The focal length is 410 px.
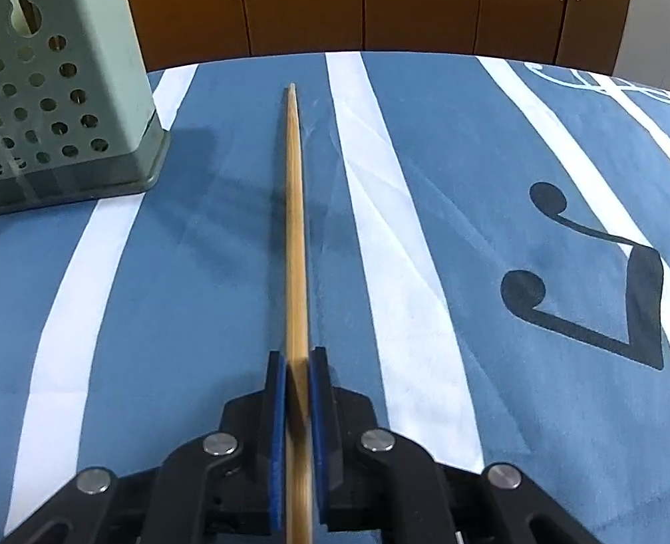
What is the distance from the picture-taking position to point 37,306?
145 millimetres

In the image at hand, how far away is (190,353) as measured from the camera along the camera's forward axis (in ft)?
0.442

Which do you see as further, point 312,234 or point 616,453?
point 312,234

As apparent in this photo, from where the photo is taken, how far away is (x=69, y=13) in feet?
0.365

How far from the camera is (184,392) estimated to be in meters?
0.125

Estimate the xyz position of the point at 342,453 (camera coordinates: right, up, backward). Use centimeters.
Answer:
(0.2, -3.4, -7.1)

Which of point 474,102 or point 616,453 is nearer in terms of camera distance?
point 616,453

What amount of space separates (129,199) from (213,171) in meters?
0.046

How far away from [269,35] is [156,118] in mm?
1167

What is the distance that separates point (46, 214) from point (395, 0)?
4.273ft

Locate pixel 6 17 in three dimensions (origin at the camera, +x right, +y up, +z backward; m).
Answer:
(-0.132, 0.106, -0.102)

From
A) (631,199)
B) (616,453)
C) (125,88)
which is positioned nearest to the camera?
(616,453)

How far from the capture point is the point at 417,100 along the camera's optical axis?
0.812 feet

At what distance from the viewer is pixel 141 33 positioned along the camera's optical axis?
1.040 m

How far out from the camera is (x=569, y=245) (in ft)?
0.551

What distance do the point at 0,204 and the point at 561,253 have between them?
0.304 meters

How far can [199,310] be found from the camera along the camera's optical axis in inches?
5.74

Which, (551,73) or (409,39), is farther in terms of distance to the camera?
(409,39)

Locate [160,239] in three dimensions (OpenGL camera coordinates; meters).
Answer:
(-0.077, 0.014, -0.169)

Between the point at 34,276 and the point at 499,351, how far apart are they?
20.2cm

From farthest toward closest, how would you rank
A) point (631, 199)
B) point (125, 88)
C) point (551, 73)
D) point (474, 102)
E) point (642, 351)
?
point (551, 73) → point (474, 102) → point (631, 199) → point (125, 88) → point (642, 351)

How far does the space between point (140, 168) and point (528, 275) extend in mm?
188

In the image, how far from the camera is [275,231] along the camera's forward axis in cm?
17.1
